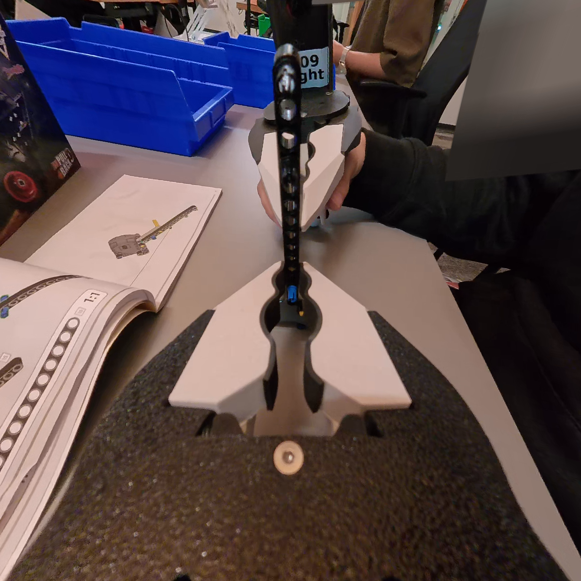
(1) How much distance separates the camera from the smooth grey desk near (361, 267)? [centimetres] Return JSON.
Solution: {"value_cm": 26.4}
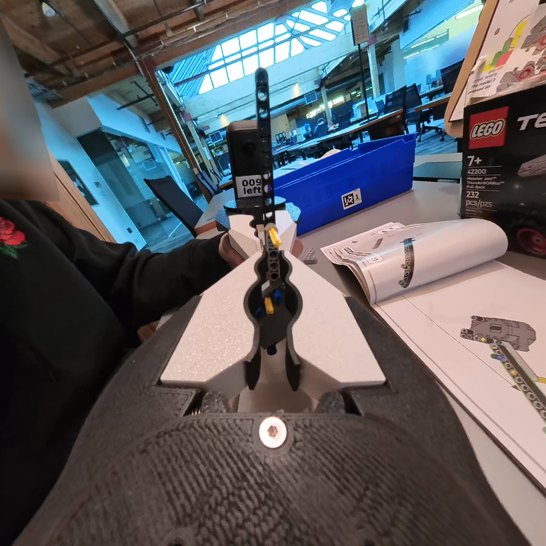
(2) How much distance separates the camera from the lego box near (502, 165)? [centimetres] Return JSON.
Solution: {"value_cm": 20.7}
